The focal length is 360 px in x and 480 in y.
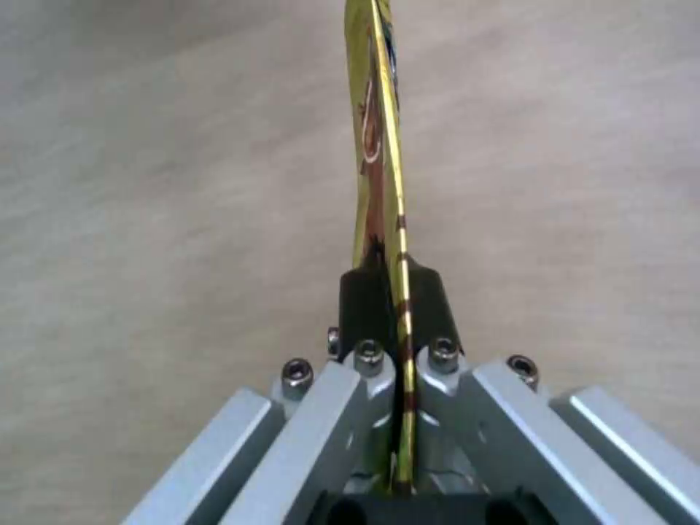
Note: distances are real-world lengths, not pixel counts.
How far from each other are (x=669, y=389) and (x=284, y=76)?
0.36 meters

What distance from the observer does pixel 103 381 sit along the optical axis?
0.692ft

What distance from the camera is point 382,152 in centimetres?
12.2

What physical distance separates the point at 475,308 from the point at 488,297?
1.4 cm

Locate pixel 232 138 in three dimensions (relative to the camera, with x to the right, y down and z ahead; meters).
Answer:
(-0.096, -0.077, 0.290)

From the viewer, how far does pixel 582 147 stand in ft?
1.12

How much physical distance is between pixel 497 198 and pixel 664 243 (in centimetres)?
15.2

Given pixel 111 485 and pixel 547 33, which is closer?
pixel 111 485

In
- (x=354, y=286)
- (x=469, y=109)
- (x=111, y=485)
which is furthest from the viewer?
(x=469, y=109)

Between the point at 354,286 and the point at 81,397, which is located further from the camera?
the point at 81,397

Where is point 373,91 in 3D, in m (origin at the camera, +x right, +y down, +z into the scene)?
(0.008, -0.047, 0.129)

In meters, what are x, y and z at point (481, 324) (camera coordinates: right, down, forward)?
(0.095, 0.033, 0.257)

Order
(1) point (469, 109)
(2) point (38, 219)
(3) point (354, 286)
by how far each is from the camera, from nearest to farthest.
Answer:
(3) point (354, 286) < (2) point (38, 219) < (1) point (469, 109)

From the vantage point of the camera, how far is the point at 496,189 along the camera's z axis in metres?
0.31

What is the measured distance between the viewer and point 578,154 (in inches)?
13.28

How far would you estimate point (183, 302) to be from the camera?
234 mm

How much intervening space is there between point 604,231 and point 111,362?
1.256 feet

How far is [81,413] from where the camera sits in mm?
203

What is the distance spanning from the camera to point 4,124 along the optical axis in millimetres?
267

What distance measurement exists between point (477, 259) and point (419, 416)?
0.20 m

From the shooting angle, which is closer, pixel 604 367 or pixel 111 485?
pixel 111 485

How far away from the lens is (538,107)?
355mm

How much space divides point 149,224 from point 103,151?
2.59 inches
